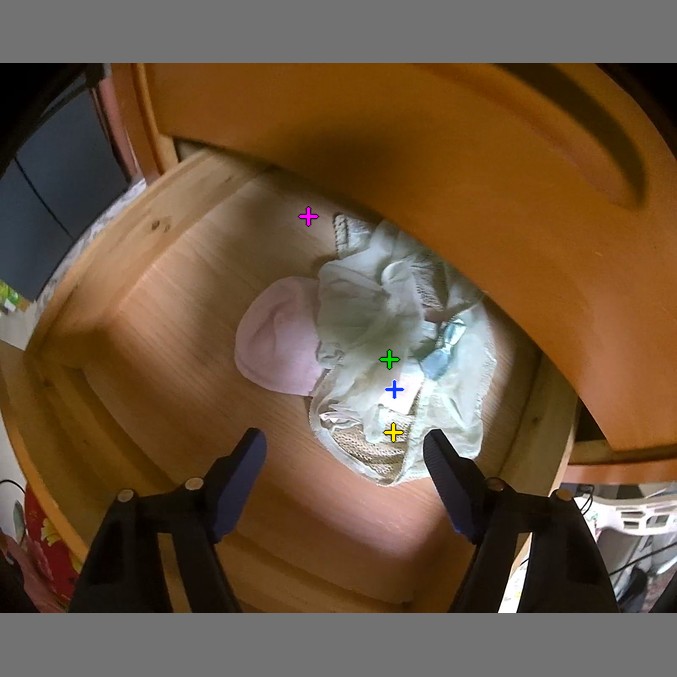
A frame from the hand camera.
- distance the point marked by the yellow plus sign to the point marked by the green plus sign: 2 in
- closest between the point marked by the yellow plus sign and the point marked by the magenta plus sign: The point marked by the yellow plus sign
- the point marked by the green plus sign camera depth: 6 in
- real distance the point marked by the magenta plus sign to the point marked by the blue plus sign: 6 in
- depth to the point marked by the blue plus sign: 6 in
